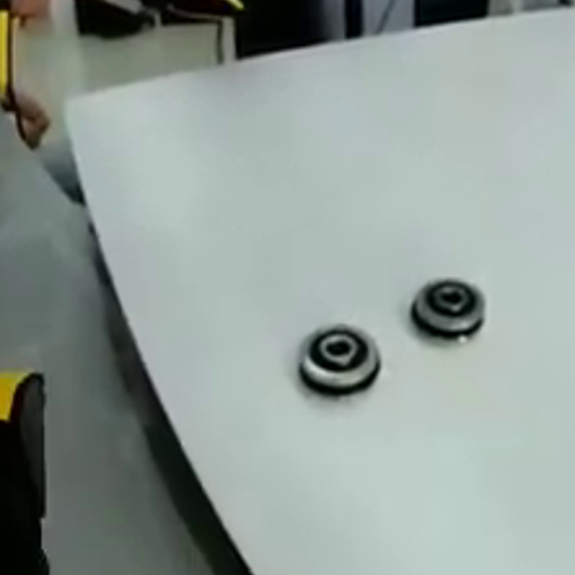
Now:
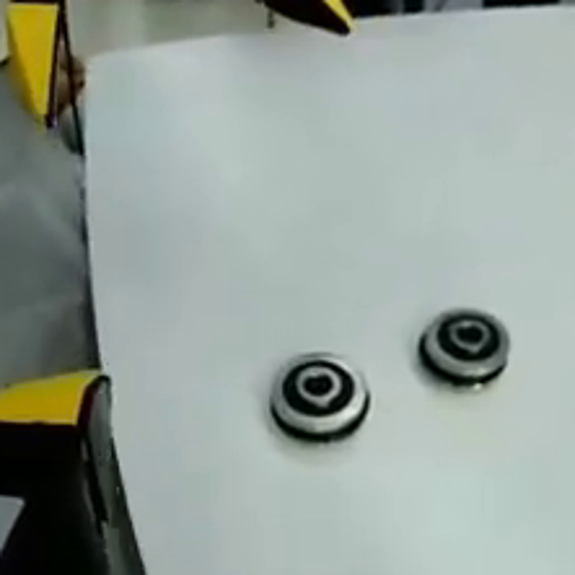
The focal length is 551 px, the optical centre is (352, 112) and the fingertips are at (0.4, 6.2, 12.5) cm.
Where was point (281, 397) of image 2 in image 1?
[308, 360]
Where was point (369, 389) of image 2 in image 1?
[378, 349]
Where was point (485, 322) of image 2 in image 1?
[463, 287]
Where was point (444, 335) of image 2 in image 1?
[430, 300]
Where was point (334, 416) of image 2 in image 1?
[353, 372]
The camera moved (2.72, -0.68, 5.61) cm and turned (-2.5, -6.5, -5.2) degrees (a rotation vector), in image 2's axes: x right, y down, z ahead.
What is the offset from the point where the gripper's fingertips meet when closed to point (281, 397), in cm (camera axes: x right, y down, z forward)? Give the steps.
In image 1: (308, 360)
Lens distortion: noticeable, but triangulation still works here
Corrected for the turn = (308, 360) rotated by (2.5, 6.5, 5.2) degrees = (350, 328)
Disparity in x = 350 - 281 = 69 px
Pixels from centre = 350 - 352 = -2 px
Depth = (focal length * move right - pixels from centre * move ahead) / disparity = (551 * 2.72 - (-2) * 5.61) / 69 = (1498.72 - (-11.22)) / 69 = 1509.94 / 69 = 21.9 cm
Right of the camera ~ -3.1 cm
Down from the camera ~ 12.6 cm
Offset = (right, down, depth) - fingertips = (-3.1, 12.6, 21.9) - (0.4, 6.2, 12.5) = (-3.5, 6.4, 9.4) cm
Between the fingers? no
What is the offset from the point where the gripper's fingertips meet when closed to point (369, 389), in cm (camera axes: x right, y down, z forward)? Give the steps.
In image 1: (378, 349)
Lens distortion: too large to triangulate
Depth by eye ~ 22.3 cm
Right of the camera ~ 0.7 cm
Down from the camera ~ 12.3 cm
Offset = (right, down, depth) - fingertips = (0.7, 12.3, 22.3) - (0.4, 6.2, 12.5) = (0.3, 6.1, 9.8) cm
Between the fingers? no
